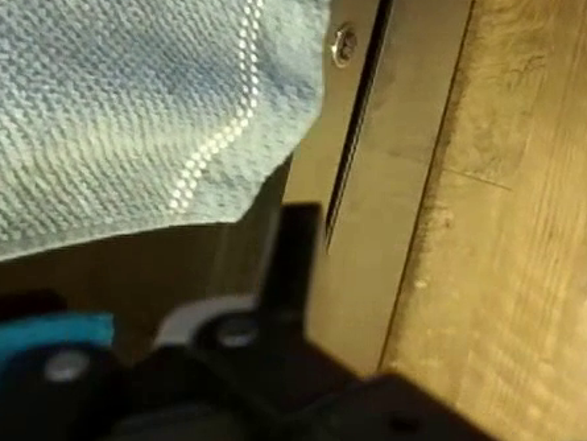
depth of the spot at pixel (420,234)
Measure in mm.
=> around 1059 mm
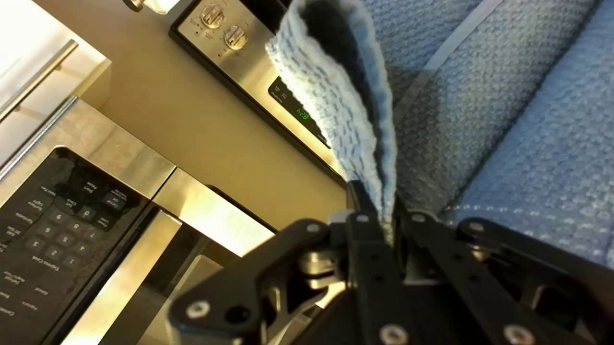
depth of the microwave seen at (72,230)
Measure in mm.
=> around 443 mm
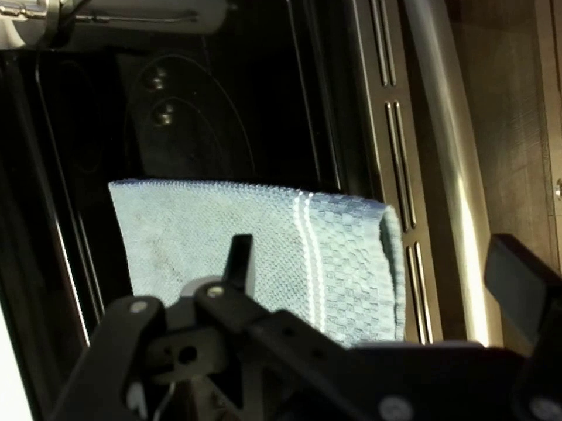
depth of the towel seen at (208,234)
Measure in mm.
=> around 401 mm
